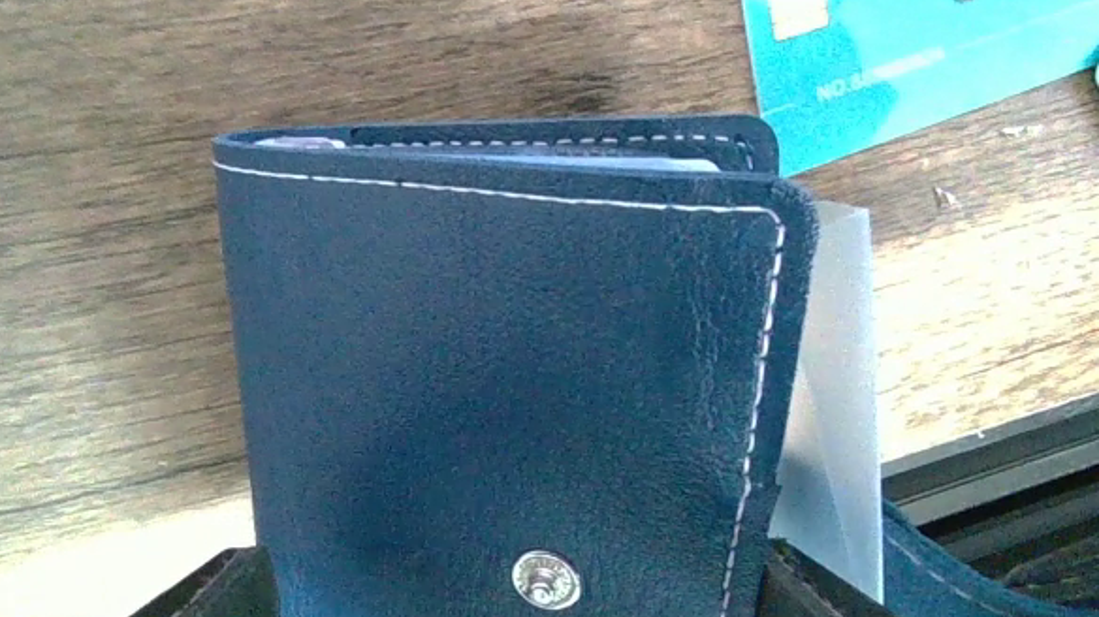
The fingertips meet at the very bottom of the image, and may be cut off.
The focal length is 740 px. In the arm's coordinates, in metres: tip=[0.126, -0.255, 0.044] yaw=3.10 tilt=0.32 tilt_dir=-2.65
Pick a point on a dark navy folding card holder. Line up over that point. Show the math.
Dark navy folding card holder: at (516, 333)
Going straight down, the gripper lands at: (509, 589)
Gap right in the image ≈ 0.001 m
Gap up in the image ≈ 0.035 m
Image right, in the arm's axes = (cos(yaw), sin(yaw)) = (cos(3.10), sin(3.10)) = (-0.999, 0.042)
Image up, in the arm's axes = (-sin(yaw), cos(yaw)) = (-0.042, -0.999)
Move = gap right × image right + gap up × image up = 0.001 × (-0.999, 0.042) + 0.035 × (-0.042, -0.999) = (-0.002, -0.035) m
New position = tip + move = (0.126, -0.255) + (-0.002, -0.035) = (0.124, -0.290) m
Length of the move = √((-0.002)² + (-0.035)²) = 0.035 m
Already lined up (within 0.02 m)? 0.035 ≥ 0.02, so no
